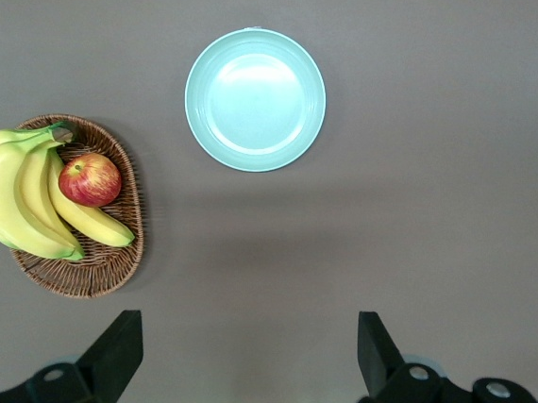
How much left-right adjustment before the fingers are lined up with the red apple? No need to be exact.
left by 235 millimetres
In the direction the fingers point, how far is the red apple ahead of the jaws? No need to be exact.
322 millimetres
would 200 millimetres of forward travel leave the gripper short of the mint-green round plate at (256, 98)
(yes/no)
yes
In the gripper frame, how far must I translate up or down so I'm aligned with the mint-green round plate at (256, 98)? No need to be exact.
up by 148 millimetres
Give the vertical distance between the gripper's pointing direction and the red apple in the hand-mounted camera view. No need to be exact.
up by 37 millimetres
